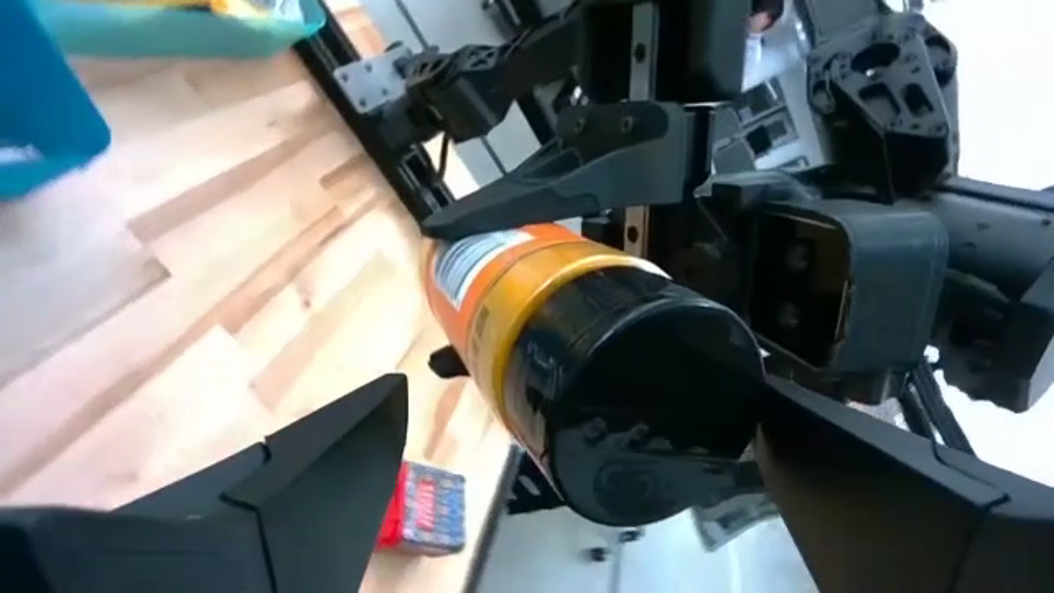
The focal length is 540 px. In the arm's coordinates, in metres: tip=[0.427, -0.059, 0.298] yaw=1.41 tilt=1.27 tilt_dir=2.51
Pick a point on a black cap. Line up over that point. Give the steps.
Black cap: pixel (651, 404)
Going straight down, the gripper lands at: (580, 394)
Gap right in the picture ≈ -0.010 m, ignoring height (the point only appears right of the landing spot because of the viewpoint)
Gap up in the picture ≈ -0.013 m
Picture right, in the arm's axes = (cos(yaw), sin(yaw)) = (cos(1.41), sin(1.41)) = (0.160, 0.987)
Picture up, in the arm's axes = (-sin(yaw), cos(yaw)) = (-0.987, 0.160)
Move = gap right * picture right + gap up * picture up = -0.010 * (0.160, 0.987) + (-0.013) * (-0.987, 0.160) = (0.011, -0.012) m
New position = tip + move = (0.427, -0.059) + (0.011, -0.012) = (0.438, -0.071) m
Distance to move = sqrt(0.011^2 + (-0.012)^2) = 0.016 m
Lined up to begin with (within 0.02 m)? 0.016 < 0.02, so yes
